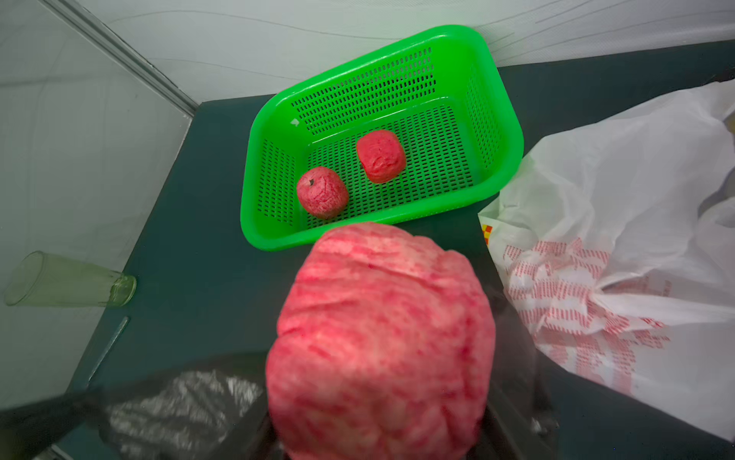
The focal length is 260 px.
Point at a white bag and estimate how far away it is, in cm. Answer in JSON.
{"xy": [616, 270], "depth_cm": 22.8}
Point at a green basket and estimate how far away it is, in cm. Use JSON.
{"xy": [425, 88], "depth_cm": 42.9}
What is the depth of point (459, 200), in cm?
28.5
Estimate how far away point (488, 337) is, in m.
0.07
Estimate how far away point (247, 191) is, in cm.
37.5
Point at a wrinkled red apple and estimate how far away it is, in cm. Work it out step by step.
Position in the image: (322, 194)
Edge pixels: (303, 206), (341, 180)
Size in the image = √((341 - 303)² + (206 - 180)²) = 46 px
Physical size ≈ 6.7 cm
Depth = focal length × physical size / size in the image = 260 × 6.7 / 46 = 37.9 cm
